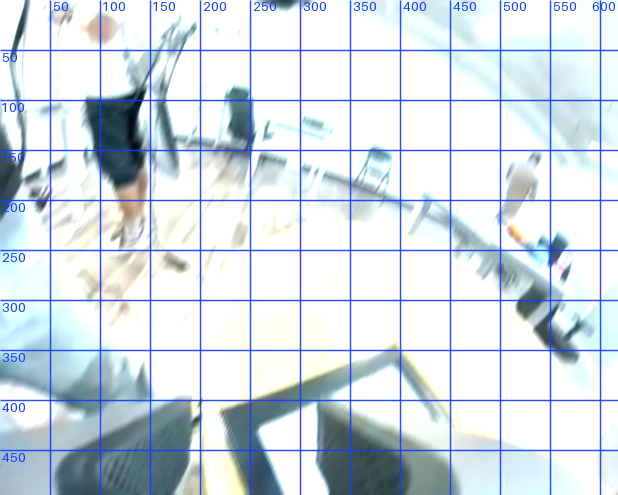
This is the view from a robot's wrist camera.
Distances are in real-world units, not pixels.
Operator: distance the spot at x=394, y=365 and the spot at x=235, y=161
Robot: 11.5 feet
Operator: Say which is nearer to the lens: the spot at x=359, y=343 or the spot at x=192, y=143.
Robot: The spot at x=359, y=343 is the nearer one.
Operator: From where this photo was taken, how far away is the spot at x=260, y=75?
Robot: Approximately 11.3 feet.
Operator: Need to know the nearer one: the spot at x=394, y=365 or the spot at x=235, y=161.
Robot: The spot at x=394, y=365 is the nearer one.
